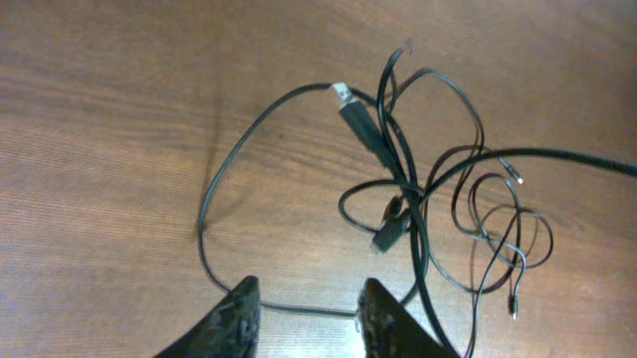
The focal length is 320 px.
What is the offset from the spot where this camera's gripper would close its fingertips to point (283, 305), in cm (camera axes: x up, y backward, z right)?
(-8.2, -20.0, -3.2)

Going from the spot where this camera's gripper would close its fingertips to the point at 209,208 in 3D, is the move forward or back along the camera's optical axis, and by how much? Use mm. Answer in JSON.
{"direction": "forward", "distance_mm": 175}

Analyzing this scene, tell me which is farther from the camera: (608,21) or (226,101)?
(608,21)

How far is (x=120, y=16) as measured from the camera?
24.6cm

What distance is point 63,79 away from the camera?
9.10 inches

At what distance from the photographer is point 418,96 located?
0.36 metres

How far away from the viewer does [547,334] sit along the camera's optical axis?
1.475ft

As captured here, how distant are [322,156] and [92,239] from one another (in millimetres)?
199

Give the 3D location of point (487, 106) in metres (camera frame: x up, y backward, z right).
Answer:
(0.092, -0.408, 0.213)

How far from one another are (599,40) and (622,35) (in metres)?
0.07

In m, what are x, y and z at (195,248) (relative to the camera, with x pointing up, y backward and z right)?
(-0.056, -0.266, -0.102)

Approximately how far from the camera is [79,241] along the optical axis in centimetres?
23.3

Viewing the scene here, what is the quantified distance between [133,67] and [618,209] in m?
0.71

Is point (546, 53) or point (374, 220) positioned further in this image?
point (546, 53)

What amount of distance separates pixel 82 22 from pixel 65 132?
3.27 inches

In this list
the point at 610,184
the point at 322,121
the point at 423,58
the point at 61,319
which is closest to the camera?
the point at 61,319

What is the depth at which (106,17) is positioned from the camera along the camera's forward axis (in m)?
0.24

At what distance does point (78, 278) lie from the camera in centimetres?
23.3

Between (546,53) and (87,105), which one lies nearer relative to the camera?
(87,105)

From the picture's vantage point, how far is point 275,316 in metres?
0.29

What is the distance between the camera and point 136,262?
9.77 inches

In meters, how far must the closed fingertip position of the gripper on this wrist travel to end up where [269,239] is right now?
0.20

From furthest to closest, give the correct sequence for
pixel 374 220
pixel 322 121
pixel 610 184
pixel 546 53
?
1. pixel 610 184
2. pixel 546 53
3. pixel 374 220
4. pixel 322 121

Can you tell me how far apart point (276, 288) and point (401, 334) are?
0.25 m

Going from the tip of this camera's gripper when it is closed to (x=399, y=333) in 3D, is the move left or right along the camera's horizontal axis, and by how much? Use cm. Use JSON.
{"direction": "right", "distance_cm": 1.7}

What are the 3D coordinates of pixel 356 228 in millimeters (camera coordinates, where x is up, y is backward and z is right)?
(-49, -327, 38)

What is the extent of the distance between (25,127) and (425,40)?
1.240 ft
